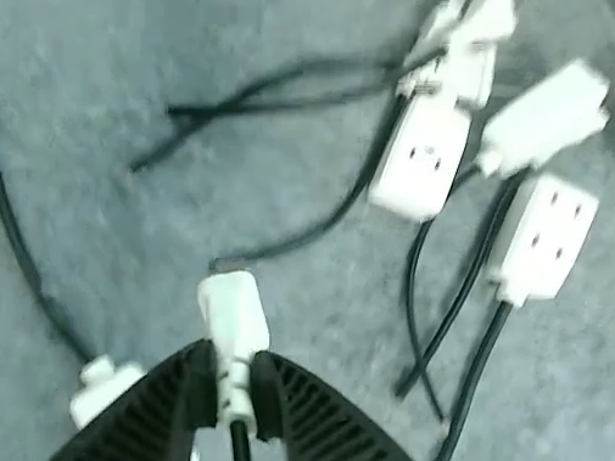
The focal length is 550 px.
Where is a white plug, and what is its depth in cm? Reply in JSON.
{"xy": [549, 218], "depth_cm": 23.5}
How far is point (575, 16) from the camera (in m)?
0.277
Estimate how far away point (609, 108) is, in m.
0.268
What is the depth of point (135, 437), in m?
0.095
